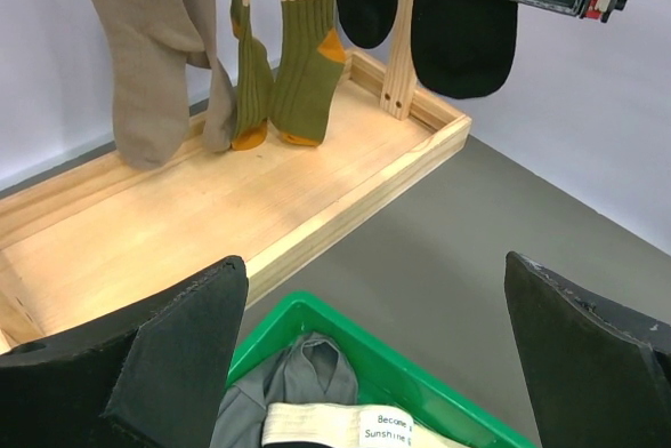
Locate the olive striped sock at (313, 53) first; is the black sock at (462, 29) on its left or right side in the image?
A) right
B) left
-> A) right
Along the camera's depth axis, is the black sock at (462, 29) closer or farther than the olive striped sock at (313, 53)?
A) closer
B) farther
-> A) closer
